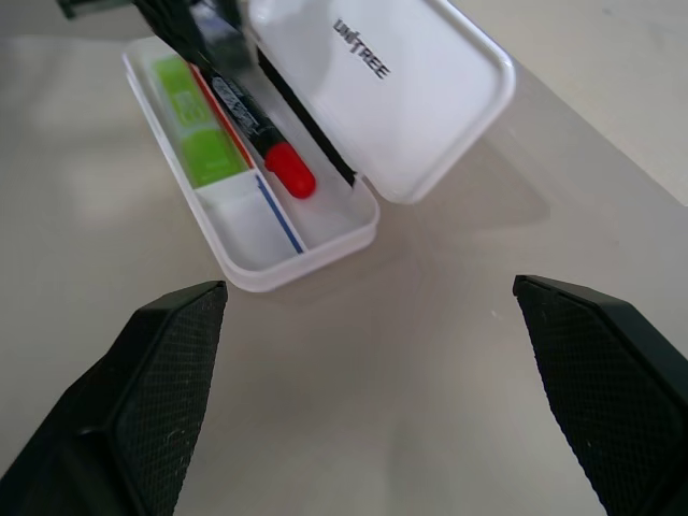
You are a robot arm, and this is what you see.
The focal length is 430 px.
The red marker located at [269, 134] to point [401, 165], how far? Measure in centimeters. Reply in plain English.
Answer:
The direct distance between the red marker located at [269, 134] and point [401, 165] works out to 8.2 cm.
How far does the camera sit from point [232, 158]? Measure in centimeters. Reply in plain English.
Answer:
The depth of point [232, 158] is 24.4 cm.
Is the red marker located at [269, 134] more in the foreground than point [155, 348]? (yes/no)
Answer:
No
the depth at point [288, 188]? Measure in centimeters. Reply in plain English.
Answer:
From the lens, point [288, 188] is about 24.5 cm away.
